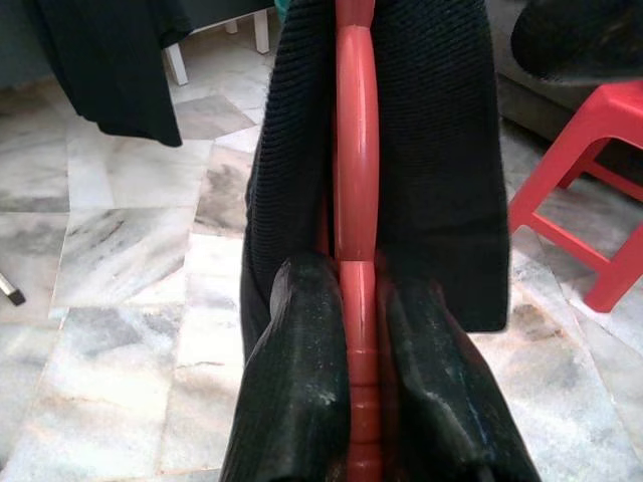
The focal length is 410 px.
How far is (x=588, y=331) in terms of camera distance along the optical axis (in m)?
0.937

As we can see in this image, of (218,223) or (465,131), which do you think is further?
(218,223)

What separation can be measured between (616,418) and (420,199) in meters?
0.964

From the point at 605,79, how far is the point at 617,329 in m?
1.085

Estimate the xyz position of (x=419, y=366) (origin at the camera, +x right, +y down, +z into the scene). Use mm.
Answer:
(14, 19, 60)

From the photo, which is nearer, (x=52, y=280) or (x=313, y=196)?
(x=313, y=196)

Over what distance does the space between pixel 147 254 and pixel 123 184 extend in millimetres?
273

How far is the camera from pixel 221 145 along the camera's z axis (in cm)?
124.3

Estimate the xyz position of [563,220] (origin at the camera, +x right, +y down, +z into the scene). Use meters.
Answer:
(0.667, -0.059, 1.138)

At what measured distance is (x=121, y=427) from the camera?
74.8 cm

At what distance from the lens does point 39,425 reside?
2.439ft

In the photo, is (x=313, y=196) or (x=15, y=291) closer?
(x=313, y=196)

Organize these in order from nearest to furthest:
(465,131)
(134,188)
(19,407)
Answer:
(465,131) < (19,407) < (134,188)

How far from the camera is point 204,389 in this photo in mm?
797

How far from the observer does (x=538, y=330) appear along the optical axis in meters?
0.933

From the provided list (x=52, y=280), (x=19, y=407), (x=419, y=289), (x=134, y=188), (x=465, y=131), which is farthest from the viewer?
(x=134, y=188)

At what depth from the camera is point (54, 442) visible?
728 millimetres

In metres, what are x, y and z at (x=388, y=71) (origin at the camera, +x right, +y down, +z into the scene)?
(0.014, -0.037, 0.089)

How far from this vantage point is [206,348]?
0.843m

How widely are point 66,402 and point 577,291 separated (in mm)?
1157

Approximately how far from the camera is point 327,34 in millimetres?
83

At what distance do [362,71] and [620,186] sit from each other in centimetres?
127.9

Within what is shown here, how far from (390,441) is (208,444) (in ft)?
2.594
